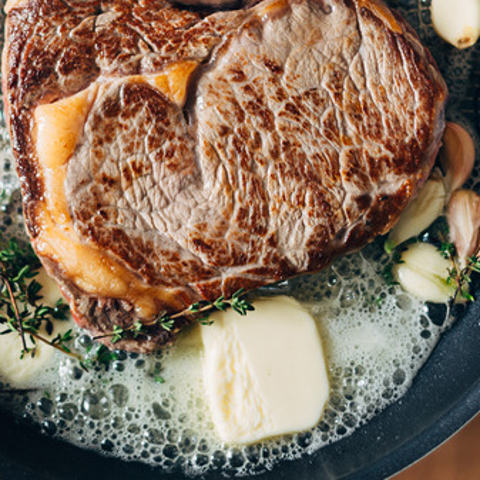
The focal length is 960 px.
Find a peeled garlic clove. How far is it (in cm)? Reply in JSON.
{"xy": [456, 9], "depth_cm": 35.3}
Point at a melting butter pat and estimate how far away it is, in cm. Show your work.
Pixel: (264, 371)
Edge pixels: (252, 442), (275, 296)
Apparent size = sqrt((275 - 252)**2 + (442 - 296)**2) = 148 px
True size ~ 5.3 cm
Depth = focal length * true size / apparent size = 960 * 5.3 / 148 = 34.4 cm
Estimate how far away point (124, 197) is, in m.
0.316
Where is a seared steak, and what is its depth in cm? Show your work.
Pixel: (208, 130)
Edge pixels: (16, 164), (443, 87)
Apparent size = sqrt((443 - 16)**2 + (164 - 87)**2) = 434 px
True size ~ 14.4 cm
Depth = focal length * true size / apparent size = 960 * 14.4 / 434 = 31.9 cm
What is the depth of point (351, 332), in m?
0.355
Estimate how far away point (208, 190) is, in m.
0.317
